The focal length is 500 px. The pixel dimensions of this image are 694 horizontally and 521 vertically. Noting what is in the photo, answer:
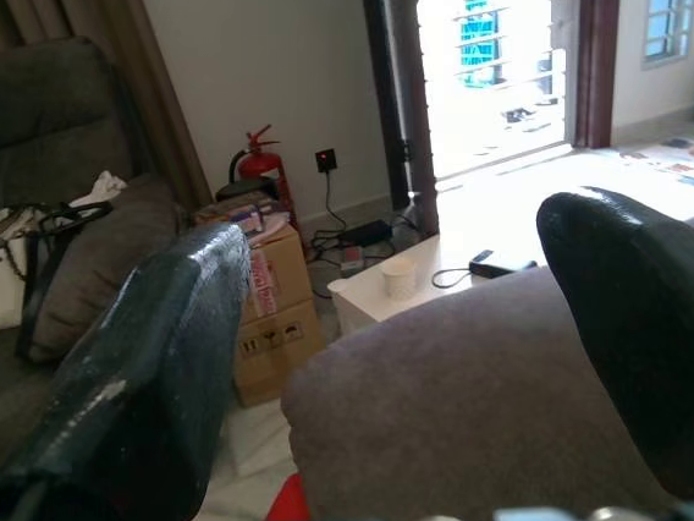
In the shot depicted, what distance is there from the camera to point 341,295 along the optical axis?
0.976m

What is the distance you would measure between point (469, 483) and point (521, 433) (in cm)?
5.8

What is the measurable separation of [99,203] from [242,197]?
0.339 meters

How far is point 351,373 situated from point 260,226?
70.0 cm

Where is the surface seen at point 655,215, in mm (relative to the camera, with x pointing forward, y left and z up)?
(77, -49, 7)

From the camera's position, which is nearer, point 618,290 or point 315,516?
point 618,290

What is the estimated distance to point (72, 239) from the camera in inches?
37.15

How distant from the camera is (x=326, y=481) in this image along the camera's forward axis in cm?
40.5

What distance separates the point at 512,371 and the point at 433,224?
72.1 cm

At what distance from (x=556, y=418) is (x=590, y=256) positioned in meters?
0.364

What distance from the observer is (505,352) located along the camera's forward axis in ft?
1.438

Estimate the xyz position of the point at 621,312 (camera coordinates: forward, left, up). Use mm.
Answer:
(77, -43, -8)

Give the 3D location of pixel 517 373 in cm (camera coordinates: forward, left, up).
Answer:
(42.3, -14.6, -9.7)

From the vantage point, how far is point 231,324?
85mm

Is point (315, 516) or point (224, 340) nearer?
point (224, 340)

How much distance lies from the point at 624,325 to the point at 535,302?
43.9 cm

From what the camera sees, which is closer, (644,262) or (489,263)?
(644,262)

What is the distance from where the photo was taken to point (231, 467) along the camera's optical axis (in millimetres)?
1078

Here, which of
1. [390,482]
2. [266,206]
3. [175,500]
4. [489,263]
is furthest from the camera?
[266,206]

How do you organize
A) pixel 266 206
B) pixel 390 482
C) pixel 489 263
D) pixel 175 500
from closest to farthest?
pixel 175 500, pixel 390 482, pixel 489 263, pixel 266 206

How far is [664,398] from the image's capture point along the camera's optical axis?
0.070 metres

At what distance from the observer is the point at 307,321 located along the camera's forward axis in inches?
46.39

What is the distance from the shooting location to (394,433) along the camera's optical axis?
399 mm
